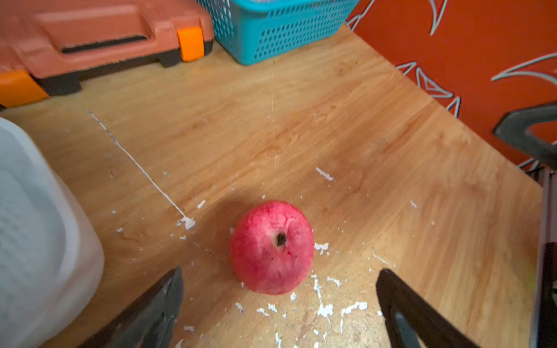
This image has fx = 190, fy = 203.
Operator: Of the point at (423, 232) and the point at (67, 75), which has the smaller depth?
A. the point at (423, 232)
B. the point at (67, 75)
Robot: B
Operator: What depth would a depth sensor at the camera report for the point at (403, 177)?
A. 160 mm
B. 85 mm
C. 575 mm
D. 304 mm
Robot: D
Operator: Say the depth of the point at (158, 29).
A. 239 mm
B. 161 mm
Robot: A
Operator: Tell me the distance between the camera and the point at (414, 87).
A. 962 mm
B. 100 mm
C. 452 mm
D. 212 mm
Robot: C
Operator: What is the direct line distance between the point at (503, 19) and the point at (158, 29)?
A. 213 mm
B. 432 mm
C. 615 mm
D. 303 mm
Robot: C
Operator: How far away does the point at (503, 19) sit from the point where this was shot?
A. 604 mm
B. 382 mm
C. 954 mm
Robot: B
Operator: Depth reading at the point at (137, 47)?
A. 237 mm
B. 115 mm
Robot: A
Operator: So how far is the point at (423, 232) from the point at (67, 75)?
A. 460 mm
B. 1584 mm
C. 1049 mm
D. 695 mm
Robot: A
